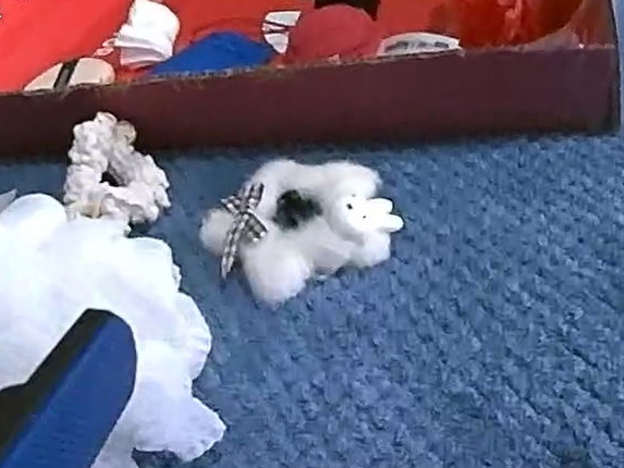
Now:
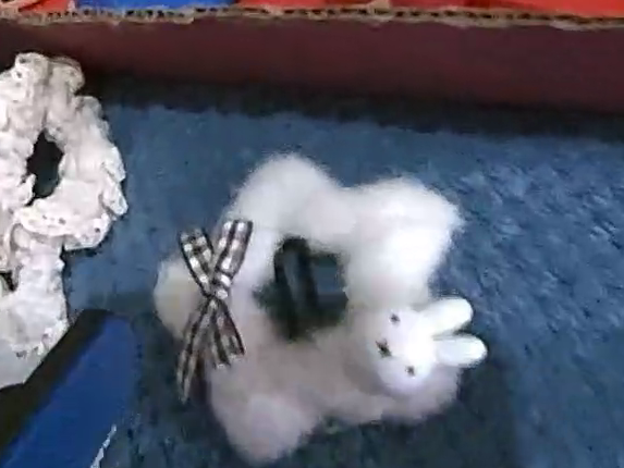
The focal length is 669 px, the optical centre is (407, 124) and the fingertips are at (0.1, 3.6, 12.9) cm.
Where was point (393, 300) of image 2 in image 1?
[350, 201]
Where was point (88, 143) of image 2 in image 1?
[145, 166]
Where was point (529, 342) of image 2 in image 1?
[426, 226]
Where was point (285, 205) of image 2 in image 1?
[281, 176]
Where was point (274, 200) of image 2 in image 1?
[274, 175]
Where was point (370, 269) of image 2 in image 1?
[334, 193]
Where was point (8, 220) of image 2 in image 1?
[98, 195]
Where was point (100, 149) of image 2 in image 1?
[153, 169]
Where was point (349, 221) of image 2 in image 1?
[319, 177]
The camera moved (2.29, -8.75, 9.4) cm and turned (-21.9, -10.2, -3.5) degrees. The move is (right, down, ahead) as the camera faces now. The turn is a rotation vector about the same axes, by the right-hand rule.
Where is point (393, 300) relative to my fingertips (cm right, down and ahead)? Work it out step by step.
Same point in image 1: (350, 201)
Lens distortion: small
Corrected for the turn = (350, 201) rotated by (21.9, 10.2, 3.5) degrees = (474, -60)
Parallax in y = -60 - 300 = -360 px
Pixels from centre = -60 - 124 = -184 px
Depth = (focal length * move down - pixels from centre * move ahead) / parallax = (669 * (-8.75) - (-184) * 9.4) / (-360) = (-5853.75 - (-1729.6)) / (-360) = -4124.15 / (-360) = 11.5 cm
Right of the camera = (x - centre x) * depth / focal length = (393 - 407) * 11.5 / 669 = -0.2 cm
Down from the camera = (y - centre y) * depth / focal length = (300 - 124) * 11.5 / 669 = 3.0 cm
Offset = (right, down, depth) - fingertips = (-0.2, 3.0, 11.5) - (0.1, 3.6, 12.9) = (-0.3, -0.6, -1.4) cm
Between the fingers? yes
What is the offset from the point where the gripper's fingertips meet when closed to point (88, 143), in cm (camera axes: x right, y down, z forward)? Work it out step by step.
Same point in image 1: (145, 166)
Lens distortion: significant, but it mostly cancels in the depth
Corrected for the turn = (145, 166) rotated by (21.9, 10.2, 3.5) degrees = (272, -106)
Parallax in y = -106 - 143 = -249 px
Pixels from centre = -106 - 124 = -230 px
Depth = (focal length * move down - pixels from centre * move ahead) / parallax = (669 * (-8.75) - (-230) * 9.4) / (-249) = (-5853.75 - (-2162)) / (-249) = -3691.75 / (-249) = 14.8 cm
Right of the camera: about -7.7 cm
Down from the camera: about 0.4 cm
Offset = (right, down, depth) - fingertips = (-7.7, 0.4, 14.8) - (0.1, 3.6, 12.9) = (-7.8, -3.2, 1.9) cm
Between the fingers? no
